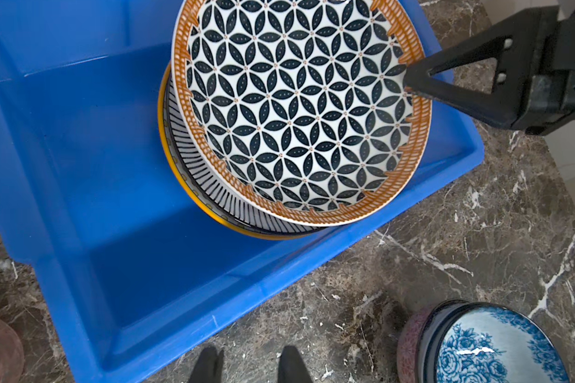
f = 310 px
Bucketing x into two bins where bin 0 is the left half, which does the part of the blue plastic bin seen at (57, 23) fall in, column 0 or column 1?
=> column 0
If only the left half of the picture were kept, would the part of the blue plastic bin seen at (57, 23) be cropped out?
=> no
